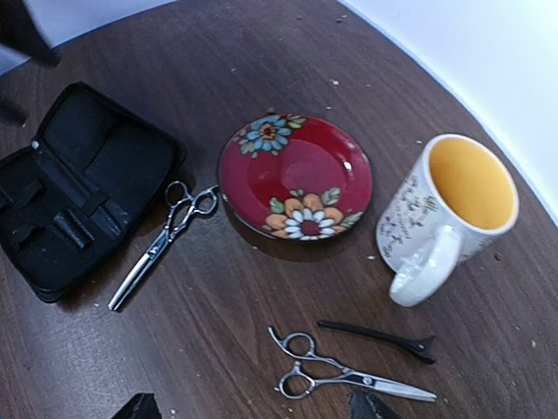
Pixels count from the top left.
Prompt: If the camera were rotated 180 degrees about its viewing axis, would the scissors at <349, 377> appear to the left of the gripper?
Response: yes

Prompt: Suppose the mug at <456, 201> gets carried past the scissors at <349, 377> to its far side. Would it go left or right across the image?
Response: left

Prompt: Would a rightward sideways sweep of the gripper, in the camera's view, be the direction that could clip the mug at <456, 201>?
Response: yes

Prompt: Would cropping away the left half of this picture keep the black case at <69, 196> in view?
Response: no

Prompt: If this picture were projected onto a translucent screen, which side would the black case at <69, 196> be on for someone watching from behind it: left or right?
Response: right

